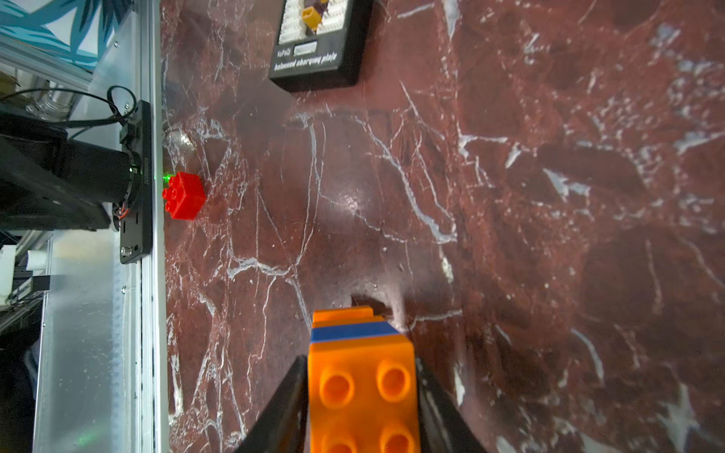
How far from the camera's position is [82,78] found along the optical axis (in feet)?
1.730

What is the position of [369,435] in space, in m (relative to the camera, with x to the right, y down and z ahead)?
(0.004, 0.056, 0.071)

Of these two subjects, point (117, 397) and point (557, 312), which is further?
point (117, 397)

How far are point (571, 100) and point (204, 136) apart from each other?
0.293 m

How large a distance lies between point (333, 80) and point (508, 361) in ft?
0.552

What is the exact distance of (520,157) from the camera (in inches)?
4.37

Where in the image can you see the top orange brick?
[361, 392]

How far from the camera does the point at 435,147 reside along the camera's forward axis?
5.17 inches

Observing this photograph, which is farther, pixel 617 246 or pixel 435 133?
pixel 435 133

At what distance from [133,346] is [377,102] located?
1.275 ft

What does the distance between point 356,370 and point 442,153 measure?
4.00 inches

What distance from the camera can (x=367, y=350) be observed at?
75mm

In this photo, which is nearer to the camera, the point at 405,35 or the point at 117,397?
the point at 405,35

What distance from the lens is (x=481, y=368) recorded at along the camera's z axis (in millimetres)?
112

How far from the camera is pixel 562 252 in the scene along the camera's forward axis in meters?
0.101

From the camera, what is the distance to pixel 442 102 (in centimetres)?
13.1

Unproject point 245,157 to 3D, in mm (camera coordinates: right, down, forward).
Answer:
(-96, -52, 220)

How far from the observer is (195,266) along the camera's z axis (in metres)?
0.252
